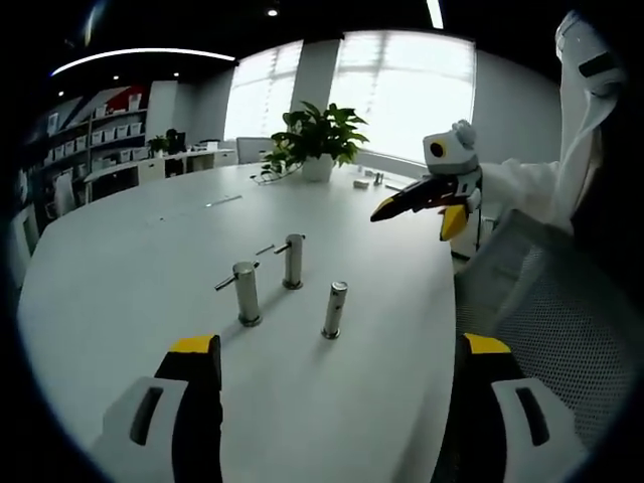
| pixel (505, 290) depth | 22.9 cm. |
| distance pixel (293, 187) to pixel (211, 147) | 346.1 cm. |
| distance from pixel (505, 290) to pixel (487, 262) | 6.3 cm. |
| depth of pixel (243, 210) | 47.3 cm. |
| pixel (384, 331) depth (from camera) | 21.2 cm. |
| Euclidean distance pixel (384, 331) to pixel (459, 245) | 242.5 cm. |
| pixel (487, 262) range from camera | 28.0 cm. |
